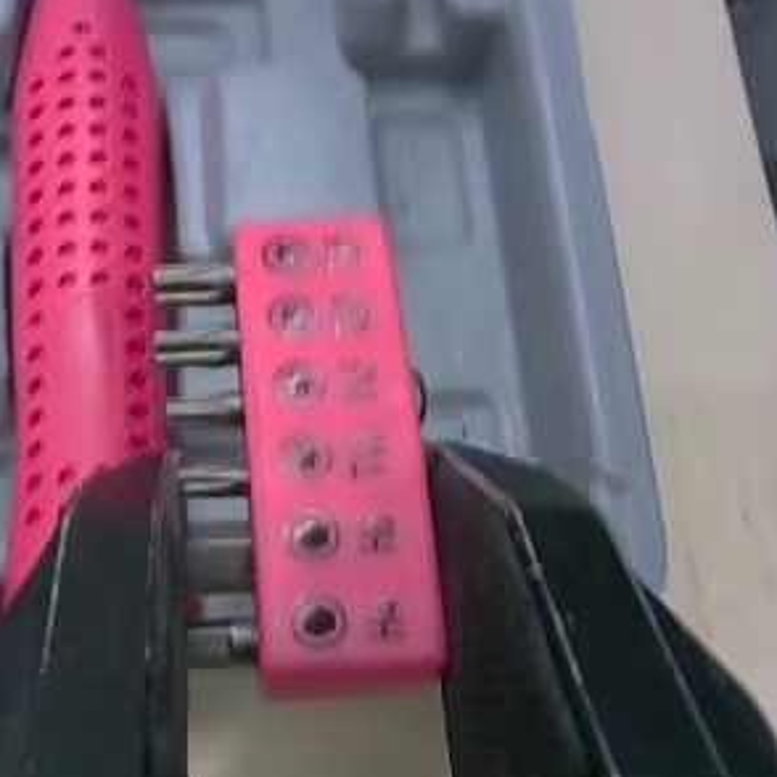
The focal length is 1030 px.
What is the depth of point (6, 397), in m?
0.136
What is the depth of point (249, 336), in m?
0.099
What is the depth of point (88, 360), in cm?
12.5
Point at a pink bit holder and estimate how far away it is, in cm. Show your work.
Position in the image: (315, 408)
Edges: (248, 460), (424, 447)
Size in pixels = √((424 - 248)² + (460 - 447)²) = 176 px
Actual size ≈ 1.6 cm
Distance = focal length · actual size / size in pixels = 1030 · 1.6 / 176 = 9.4 cm
